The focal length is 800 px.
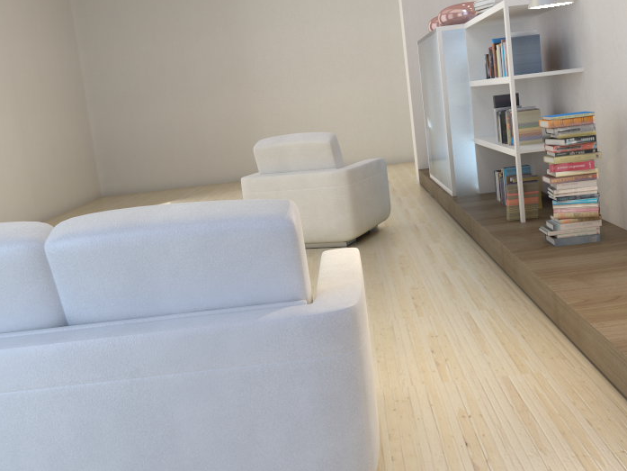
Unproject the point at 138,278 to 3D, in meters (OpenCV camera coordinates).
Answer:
(-0.44, 0.11, 2.05)

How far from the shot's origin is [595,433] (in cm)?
239

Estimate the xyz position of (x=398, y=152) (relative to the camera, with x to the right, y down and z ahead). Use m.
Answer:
(1.32, -1.27, 12.22)

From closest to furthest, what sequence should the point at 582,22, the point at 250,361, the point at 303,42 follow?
the point at 250,361 → the point at 582,22 → the point at 303,42

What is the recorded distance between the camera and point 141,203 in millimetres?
10817

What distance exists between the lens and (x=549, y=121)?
415 centimetres

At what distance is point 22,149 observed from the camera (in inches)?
379

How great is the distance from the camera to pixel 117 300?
2.08 meters

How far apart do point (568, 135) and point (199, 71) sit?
875 cm

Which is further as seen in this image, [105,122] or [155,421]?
[105,122]

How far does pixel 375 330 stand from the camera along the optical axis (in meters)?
3.71

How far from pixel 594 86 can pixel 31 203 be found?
23.4ft

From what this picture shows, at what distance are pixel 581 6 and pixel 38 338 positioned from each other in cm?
397

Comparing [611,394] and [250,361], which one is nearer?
[250,361]

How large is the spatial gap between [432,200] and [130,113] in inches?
243

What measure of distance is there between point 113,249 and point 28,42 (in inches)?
357

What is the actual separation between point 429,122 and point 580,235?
3.70 meters

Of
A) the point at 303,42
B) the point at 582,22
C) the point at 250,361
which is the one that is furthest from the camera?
the point at 303,42

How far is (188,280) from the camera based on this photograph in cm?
205

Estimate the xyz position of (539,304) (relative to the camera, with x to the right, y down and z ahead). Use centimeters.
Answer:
(106, 32, 371)

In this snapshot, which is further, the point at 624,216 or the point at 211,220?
the point at 624,216

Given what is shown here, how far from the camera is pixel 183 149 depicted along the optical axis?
1232 cm

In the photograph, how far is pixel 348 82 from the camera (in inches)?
475
